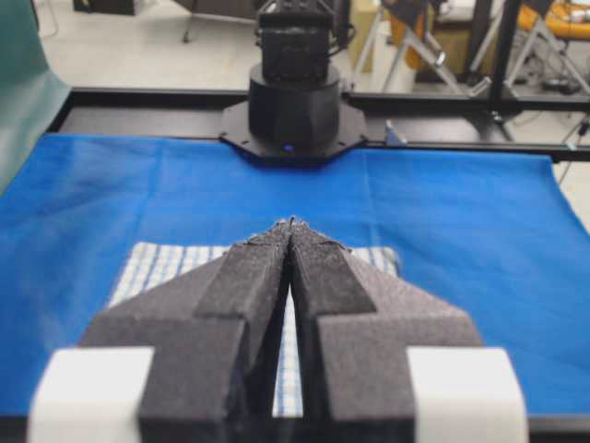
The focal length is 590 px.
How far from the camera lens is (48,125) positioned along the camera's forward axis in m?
0.849

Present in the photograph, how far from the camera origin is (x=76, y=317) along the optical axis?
4.19 inches

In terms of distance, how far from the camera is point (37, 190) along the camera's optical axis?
72.5cm

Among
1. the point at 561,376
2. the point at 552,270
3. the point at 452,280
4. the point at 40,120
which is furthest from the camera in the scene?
the point at 40,120

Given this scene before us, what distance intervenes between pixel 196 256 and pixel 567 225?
0.426 meters

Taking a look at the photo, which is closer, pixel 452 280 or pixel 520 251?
pixel 452 280

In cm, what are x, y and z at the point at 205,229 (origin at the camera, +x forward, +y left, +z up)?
(66.1, 8.9, -1.3)

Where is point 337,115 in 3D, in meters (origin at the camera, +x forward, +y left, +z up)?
(0.818, -0.074, 0.142)

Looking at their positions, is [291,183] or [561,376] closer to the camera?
[561,376]

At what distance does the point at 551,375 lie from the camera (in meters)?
0.088

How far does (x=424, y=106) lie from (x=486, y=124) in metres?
0.105

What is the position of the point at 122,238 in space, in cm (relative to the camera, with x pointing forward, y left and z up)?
(64.0, 17.7, -2.3)

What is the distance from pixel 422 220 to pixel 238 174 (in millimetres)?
245

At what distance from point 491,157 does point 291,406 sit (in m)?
0.509

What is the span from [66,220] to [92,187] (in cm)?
7.6

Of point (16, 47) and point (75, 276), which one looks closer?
point (75, 276)

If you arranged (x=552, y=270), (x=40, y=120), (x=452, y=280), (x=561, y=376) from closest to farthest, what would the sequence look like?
(x=561, y=376) → (x=452, y=280) → (x=552, y=270) → (x=40, y=120)

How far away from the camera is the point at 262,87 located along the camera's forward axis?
767 millimetres

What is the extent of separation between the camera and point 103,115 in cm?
91.3

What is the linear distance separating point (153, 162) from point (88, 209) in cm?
13.3

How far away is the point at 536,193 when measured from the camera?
740 millimetres

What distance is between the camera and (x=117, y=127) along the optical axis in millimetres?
876

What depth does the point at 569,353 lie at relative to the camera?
88mm
